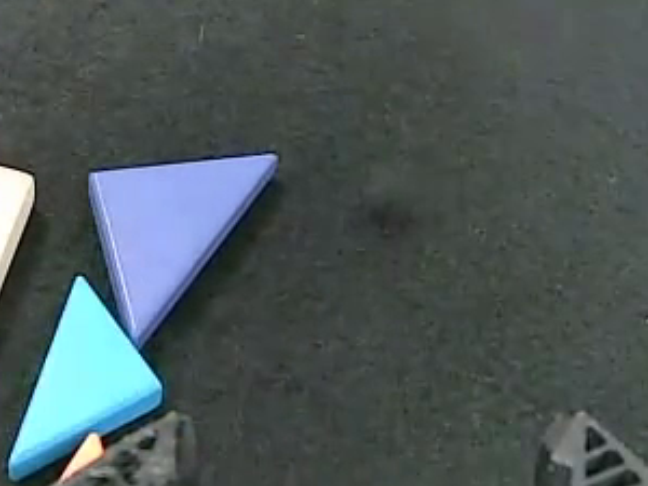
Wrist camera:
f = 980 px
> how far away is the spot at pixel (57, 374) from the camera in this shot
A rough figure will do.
190 millimeters
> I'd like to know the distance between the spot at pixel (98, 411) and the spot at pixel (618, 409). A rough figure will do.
115 millimeters
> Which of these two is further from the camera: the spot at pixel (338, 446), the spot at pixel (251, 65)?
The spot at pixel (251, 65)
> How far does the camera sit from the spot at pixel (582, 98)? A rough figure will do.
283 millimeters
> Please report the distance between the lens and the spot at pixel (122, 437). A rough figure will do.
191 millimeters
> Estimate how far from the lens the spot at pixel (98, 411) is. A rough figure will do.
186 millimeters
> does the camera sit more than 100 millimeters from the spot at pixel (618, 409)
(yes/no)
Yes
